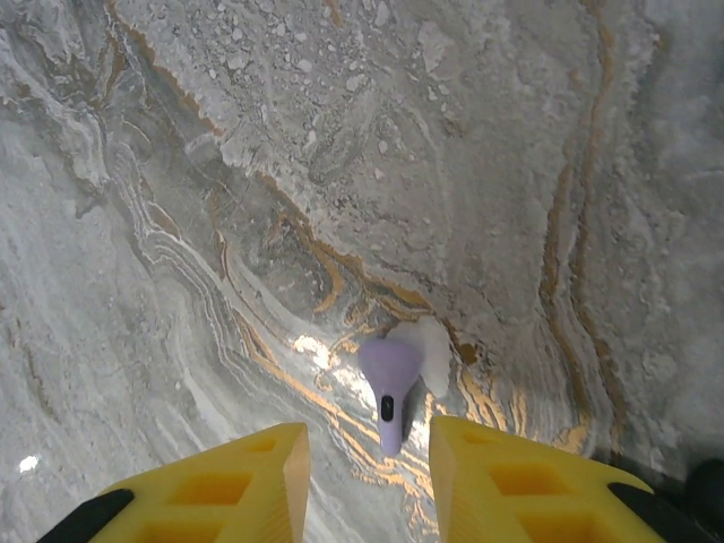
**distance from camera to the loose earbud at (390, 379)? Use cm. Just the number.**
11.0

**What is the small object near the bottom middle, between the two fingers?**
A light purple earbud

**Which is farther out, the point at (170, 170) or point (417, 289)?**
point at (170, 170)

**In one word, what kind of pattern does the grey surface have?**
Marbled

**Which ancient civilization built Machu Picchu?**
Machu Picchu was built by the Inca.

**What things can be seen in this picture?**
Yellow gripper fingers, a purple earbud, a stone-look surface

